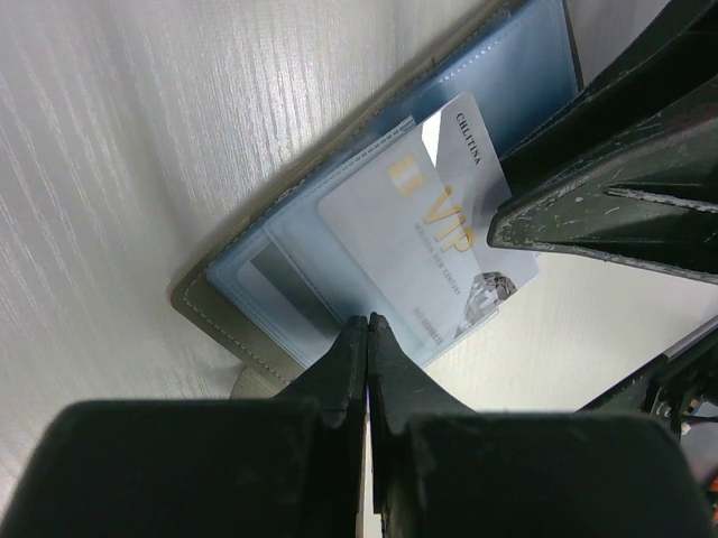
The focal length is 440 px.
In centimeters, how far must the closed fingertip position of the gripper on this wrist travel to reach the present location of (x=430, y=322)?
2.9

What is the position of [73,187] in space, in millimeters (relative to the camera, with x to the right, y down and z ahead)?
(-65, -18, 97)

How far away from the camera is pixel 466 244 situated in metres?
0.153

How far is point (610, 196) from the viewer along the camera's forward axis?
129 mm

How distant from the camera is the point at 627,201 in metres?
0.130

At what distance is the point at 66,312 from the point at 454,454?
11.0 centimetres

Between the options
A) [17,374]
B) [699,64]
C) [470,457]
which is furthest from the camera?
[699,64]

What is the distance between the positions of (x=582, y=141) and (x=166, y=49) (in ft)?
0.406

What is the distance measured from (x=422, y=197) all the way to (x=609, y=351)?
233 millimetres

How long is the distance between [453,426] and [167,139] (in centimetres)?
9.8

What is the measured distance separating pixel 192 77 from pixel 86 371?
0.265ft

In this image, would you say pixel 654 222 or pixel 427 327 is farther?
pixel 427 327

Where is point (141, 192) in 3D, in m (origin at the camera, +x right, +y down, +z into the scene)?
(-0.054, -0.019, 0.105)

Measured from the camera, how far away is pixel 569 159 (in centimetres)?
14.5

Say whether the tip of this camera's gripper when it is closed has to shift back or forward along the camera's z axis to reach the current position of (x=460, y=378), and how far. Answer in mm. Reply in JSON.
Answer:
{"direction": "forward", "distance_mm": 63}

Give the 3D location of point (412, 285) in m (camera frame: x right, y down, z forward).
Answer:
(0.016, 0.005, 0.152)

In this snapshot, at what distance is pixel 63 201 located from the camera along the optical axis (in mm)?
97

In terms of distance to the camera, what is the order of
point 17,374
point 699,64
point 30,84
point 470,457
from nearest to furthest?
point 470,457 → point 30,84 → point 17,374 → point 699,64

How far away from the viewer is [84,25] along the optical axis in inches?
3.43

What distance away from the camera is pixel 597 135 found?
0.140m

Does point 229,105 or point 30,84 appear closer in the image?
point 30,84

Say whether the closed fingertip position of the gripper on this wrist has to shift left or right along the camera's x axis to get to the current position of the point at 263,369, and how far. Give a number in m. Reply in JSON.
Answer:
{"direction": "left", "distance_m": 0.034}

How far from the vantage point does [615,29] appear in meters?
0.168

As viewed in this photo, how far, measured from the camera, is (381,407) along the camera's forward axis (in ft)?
0.242

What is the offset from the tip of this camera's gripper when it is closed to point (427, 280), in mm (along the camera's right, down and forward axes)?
(21, -15, 5)

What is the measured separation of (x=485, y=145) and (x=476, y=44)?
1.16 inches
